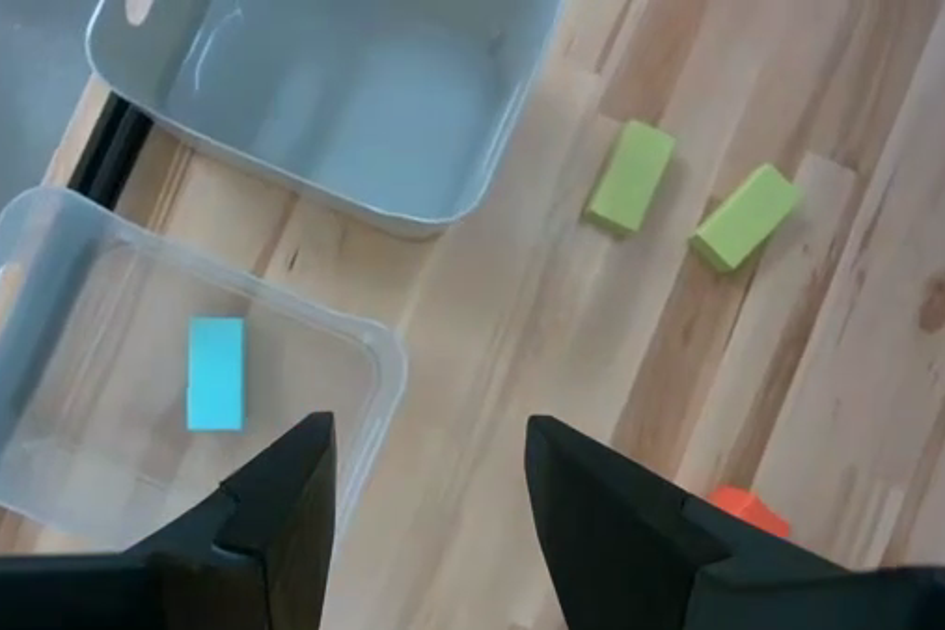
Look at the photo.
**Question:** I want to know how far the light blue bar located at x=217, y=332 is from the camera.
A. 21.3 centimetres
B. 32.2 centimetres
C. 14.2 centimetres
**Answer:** B. 32.2 centimetres

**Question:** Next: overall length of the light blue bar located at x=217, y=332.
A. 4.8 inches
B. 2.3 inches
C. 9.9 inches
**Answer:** B. 2.3 inches

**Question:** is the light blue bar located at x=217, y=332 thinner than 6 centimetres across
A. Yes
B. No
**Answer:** A. Yes

